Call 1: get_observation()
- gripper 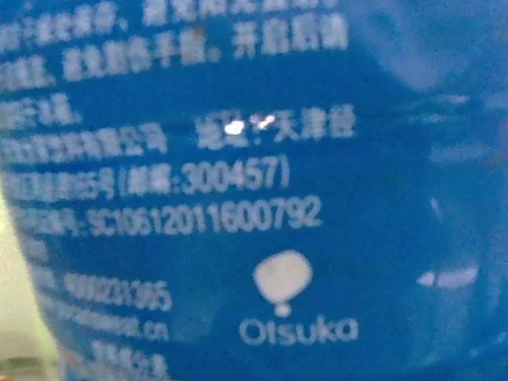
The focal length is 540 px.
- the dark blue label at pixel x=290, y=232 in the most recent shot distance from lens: 4.9 cm
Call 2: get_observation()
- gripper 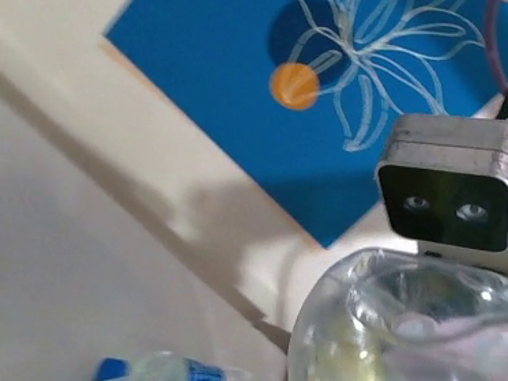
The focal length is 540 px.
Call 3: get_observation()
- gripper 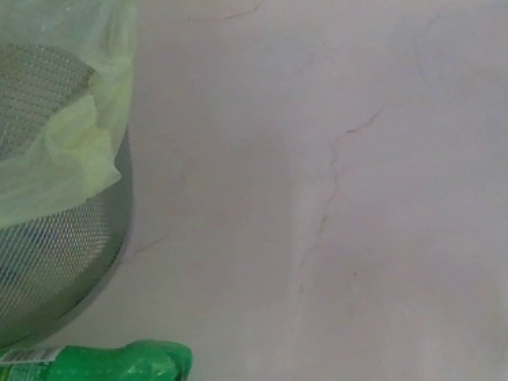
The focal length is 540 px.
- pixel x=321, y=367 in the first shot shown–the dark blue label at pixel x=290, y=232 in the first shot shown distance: 1.3 cm
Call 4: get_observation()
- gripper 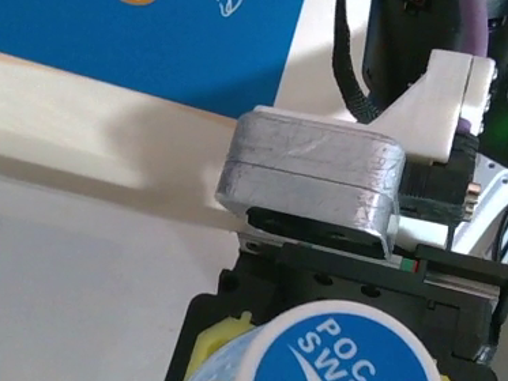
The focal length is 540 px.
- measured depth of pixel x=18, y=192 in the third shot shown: 21.2 cm
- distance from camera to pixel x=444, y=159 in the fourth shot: 11.7 cm
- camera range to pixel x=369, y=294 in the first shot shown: 4.9 cm
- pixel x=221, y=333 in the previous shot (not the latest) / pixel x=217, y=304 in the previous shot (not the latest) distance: 2.2 cm
